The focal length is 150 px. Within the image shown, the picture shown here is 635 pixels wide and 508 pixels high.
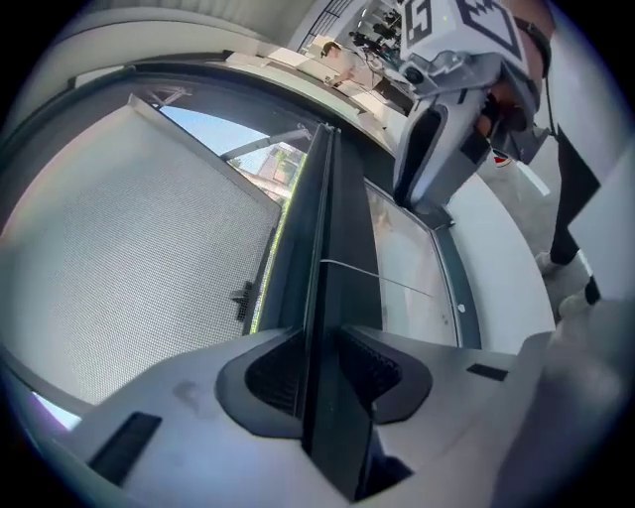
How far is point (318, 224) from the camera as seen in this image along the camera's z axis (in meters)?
0.140

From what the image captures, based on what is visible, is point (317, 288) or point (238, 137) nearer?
point (317, 288)

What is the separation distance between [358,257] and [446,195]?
98 millimetres

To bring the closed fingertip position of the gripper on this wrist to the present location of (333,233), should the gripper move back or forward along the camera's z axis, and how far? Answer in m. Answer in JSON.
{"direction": "forward", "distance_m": 0.029}

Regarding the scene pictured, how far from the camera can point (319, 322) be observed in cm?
10.5

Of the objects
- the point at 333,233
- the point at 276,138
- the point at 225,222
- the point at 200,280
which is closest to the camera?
the point at 333,233

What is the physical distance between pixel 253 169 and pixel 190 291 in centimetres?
44.7

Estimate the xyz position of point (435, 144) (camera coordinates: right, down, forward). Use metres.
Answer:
(0.078, -0.075, 0.075)

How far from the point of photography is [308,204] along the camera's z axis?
14.5 cm

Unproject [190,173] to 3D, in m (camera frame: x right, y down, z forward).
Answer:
(-0.414, -0.253, 0.351)

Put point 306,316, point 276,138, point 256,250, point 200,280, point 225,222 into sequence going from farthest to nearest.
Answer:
point 256,250 → point 225,222 → point 276,138 → point 200,280 → point 306,316

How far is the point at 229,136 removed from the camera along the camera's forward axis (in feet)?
1.214

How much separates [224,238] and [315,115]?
17.25 inches

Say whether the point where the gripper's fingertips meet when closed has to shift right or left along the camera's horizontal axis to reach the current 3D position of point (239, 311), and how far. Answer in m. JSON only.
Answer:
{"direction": "left", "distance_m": 0.238}

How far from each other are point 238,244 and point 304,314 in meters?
0.426

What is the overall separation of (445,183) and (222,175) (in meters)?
0.614

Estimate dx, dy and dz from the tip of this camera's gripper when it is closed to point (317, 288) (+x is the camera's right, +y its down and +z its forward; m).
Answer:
(-0.011, -0.026, 0.006)

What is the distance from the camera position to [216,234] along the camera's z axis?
0.395 metres

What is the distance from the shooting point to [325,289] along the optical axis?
4.56 inches

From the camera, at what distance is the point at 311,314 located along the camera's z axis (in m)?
0.107

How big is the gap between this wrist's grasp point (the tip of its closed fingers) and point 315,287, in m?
0.030

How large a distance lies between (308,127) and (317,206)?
353mm

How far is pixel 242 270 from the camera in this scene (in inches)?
16.95

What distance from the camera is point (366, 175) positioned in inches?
19.38

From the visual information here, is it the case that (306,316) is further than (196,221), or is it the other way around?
(196,221)

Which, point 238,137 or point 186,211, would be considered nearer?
point 186,211

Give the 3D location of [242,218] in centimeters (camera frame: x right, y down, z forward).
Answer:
(-27.0, -11.8, 47.6)
